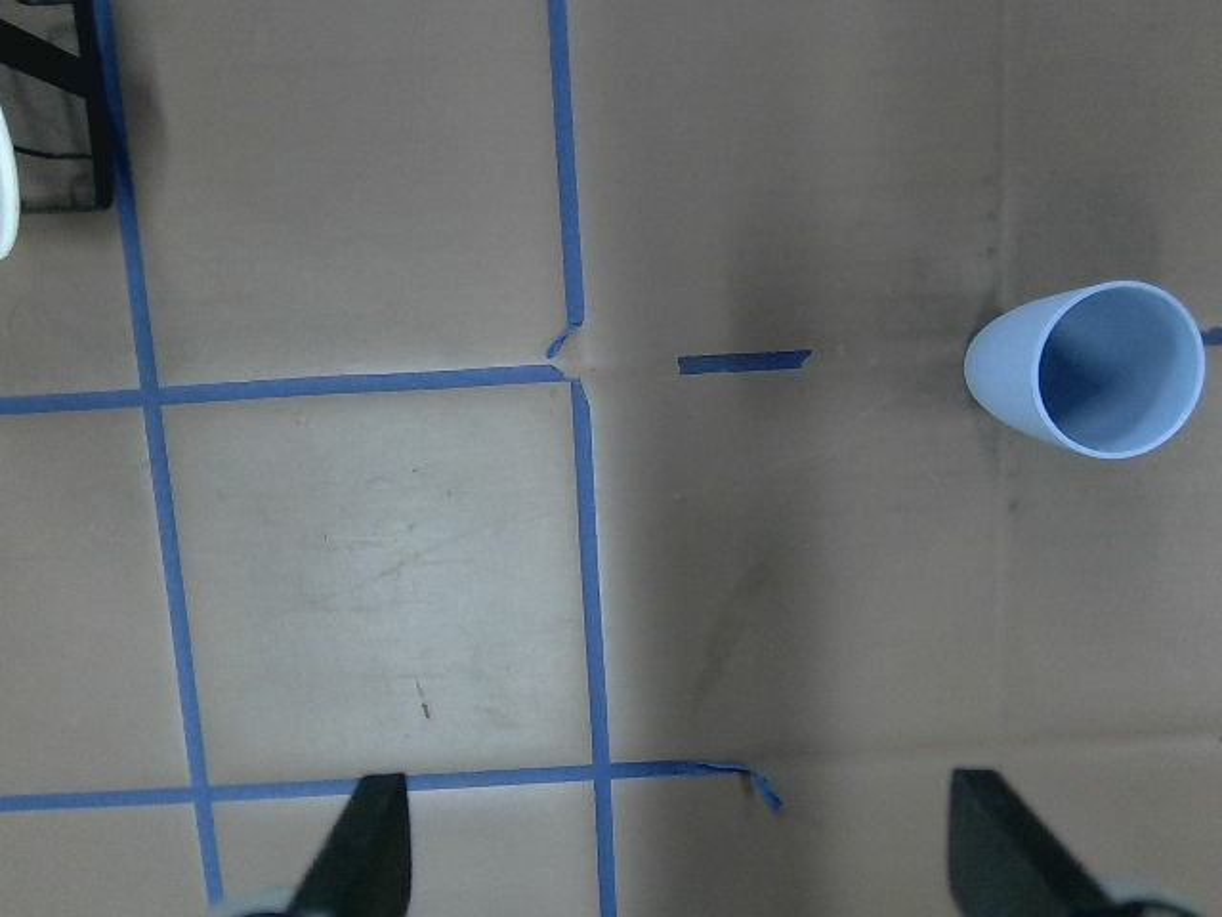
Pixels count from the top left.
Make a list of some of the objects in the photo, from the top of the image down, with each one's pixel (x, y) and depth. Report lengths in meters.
black metal rack: [69, 88]; 0.441 m
white plate: [8, 176]; 0.377 m
light blue cup: [1112, 369]; 0.452 m

